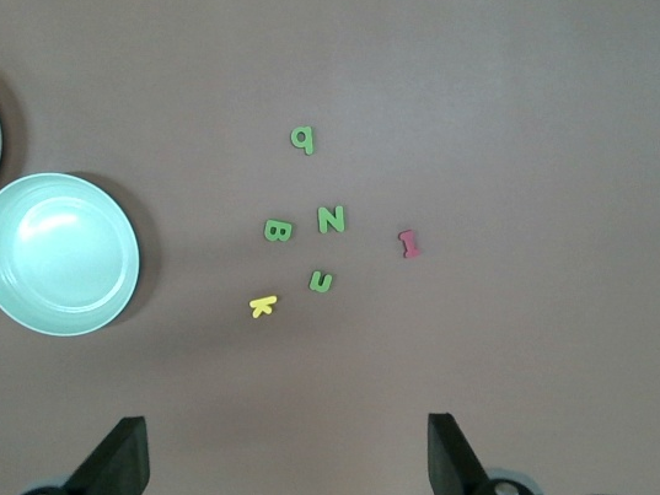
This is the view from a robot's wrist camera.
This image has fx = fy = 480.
> How far away does the surface at x=196, y=199 sit from the point where this was shot?
0.571 m, roughly.
> How far away does the surface at x=191, y=128 sit from the point where this was shot?
0.558 m, roughly.
> How far away does the surface at x=369, y=49 sit from the point where this was shot?
0.544 m, roughly.
> How far away does the surface at x=354, y=393 sit from the point where this was shot?
0.613 m, roughly.
> How far away does the surface at x=284, y=135 sit from the point where this was shot?
0.560 m, roughly.
> How far away does the surface at x=620, y=415 sit from the point where this was shot?
0.620 m, roughly.
